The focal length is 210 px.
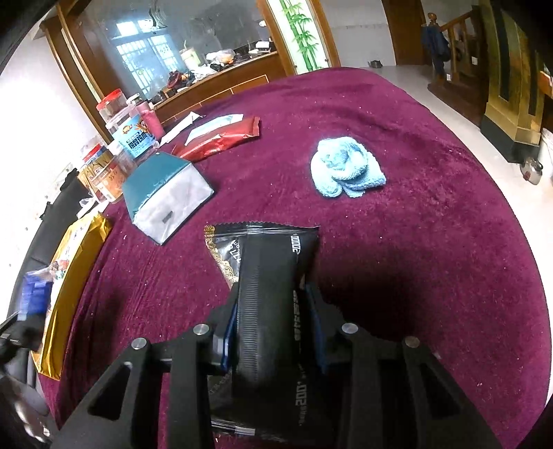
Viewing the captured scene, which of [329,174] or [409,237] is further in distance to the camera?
[329,174]

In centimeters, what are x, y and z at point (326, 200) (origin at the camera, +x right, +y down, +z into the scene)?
(4.2, -2.6, 17.0)

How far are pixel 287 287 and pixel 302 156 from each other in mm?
164

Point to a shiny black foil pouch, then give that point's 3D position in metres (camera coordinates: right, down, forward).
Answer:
(270,294), at (-0.003, 0.029, 0.098)

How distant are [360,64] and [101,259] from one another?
449.9 cm

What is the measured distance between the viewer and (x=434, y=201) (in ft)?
0.425

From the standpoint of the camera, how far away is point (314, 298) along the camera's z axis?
0.329ft

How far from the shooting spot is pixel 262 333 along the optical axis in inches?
3.29

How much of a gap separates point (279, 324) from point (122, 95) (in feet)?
2.107

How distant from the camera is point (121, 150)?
407 mm

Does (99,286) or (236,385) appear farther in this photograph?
(99,286)

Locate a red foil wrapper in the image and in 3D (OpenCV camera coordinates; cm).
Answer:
(221, 140), at (-8.2, -14.0, 29.5)

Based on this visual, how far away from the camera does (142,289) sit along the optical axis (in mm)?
180

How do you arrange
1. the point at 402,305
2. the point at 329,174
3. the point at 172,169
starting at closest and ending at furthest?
the point at 402,305 < the point at 329,174 < the point at 172,169

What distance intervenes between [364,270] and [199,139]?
1.104 feet

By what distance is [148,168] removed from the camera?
9.38 inches

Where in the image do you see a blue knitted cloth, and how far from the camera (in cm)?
[346, 168], 14.6 cm

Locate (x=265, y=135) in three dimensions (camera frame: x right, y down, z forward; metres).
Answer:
(-0.014, -0.141, 0.289)

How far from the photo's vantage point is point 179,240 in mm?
204

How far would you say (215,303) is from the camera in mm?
144
